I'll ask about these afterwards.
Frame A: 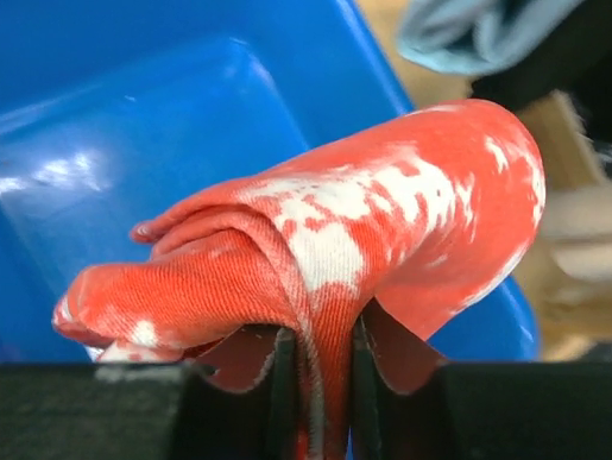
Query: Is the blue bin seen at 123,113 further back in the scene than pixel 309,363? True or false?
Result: True
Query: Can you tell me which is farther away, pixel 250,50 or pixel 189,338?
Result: Pixel 250,50
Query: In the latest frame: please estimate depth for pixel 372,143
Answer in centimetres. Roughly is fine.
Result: 14 cm
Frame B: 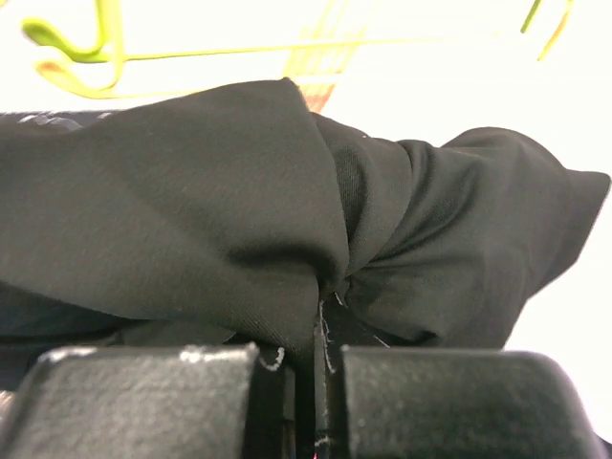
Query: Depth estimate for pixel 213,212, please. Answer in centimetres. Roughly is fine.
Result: 9 cm
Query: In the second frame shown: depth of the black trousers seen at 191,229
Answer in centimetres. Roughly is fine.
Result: 9 cm
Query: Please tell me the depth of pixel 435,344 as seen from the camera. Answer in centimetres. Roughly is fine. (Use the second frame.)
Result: 13 cm
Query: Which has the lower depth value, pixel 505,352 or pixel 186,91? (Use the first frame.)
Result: Pixel 505,352
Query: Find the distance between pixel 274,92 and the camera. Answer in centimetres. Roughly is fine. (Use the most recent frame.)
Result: 12 cm
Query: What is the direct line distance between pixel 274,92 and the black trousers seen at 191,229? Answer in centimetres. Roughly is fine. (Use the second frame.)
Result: 5 cm
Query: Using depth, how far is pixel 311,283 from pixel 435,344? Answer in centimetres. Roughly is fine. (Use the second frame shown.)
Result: 6 cm
